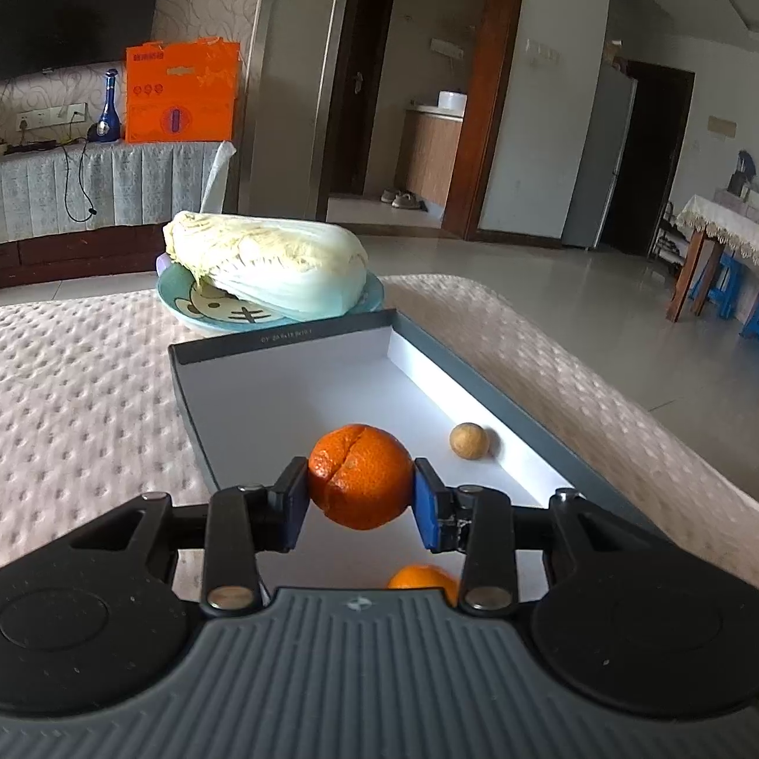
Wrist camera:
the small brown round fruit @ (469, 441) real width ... 2.6 cm
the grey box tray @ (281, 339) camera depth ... 29.3 cm
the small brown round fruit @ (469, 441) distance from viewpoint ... 25.4 cm
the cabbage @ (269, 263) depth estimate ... 34.0 cm
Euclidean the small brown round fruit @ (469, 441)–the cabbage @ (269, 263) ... 20.7 cm
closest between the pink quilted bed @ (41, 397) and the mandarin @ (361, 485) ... the mandarin
